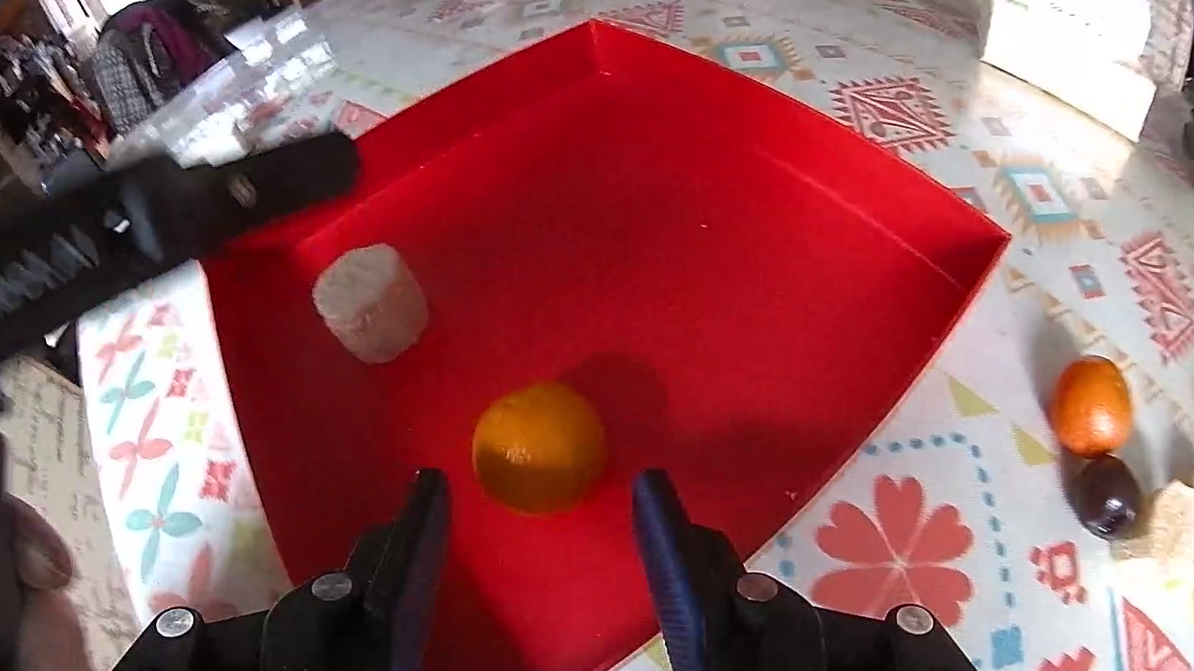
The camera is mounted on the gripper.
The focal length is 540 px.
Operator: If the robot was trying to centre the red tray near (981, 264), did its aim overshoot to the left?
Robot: Yes.
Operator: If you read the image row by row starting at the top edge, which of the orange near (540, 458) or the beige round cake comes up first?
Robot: The beige round cake.
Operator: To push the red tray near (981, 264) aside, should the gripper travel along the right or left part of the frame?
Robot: Right.
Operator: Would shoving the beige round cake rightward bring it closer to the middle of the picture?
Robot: Yes.
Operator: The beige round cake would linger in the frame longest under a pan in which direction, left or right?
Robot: Left.
